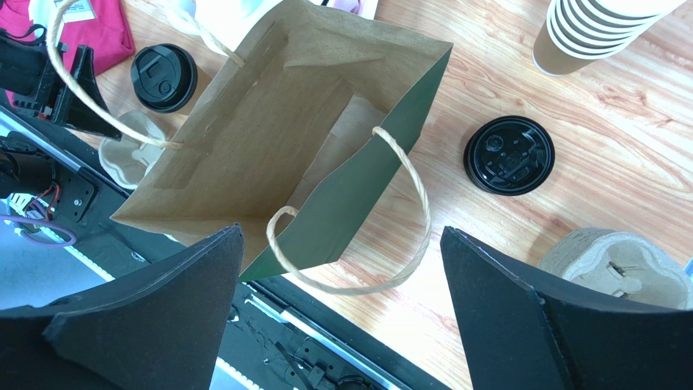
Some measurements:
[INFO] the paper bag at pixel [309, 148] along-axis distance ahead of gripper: 0.248 meters.
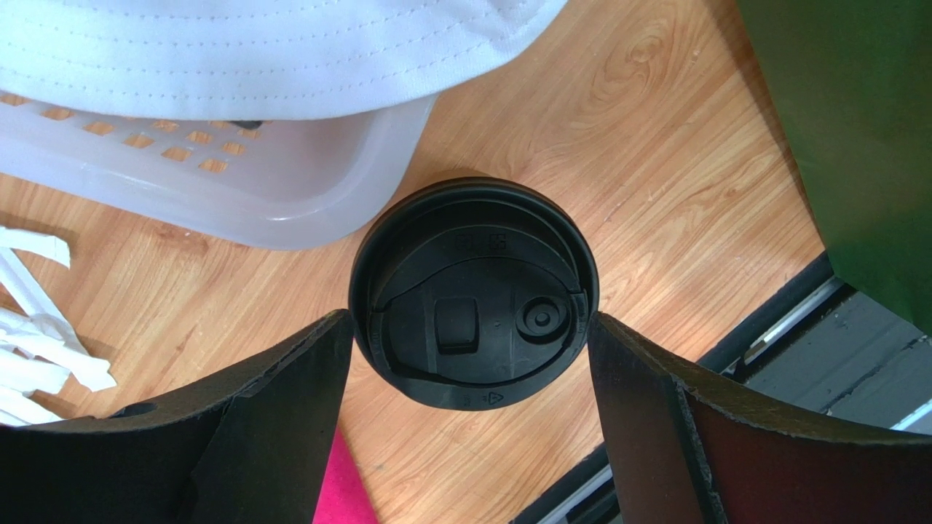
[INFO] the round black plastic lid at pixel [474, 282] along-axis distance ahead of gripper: 0.011 meters.
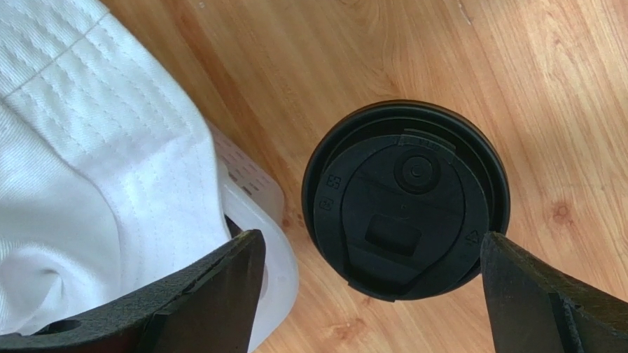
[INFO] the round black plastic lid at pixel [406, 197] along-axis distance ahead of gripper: 0.031 meters.
